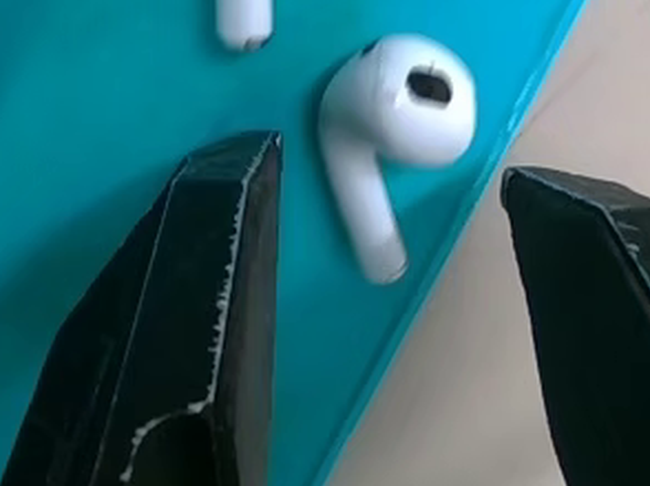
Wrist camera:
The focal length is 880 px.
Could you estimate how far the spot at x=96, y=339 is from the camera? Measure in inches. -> 2.6 in.
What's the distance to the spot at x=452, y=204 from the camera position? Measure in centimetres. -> 11.5 cm.
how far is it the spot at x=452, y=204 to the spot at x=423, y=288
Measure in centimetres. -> 1.2 cm.
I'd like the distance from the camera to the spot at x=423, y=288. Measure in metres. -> 0.119 m.
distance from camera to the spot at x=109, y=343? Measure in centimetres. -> 6.6 cm.
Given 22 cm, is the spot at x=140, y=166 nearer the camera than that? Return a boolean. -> True
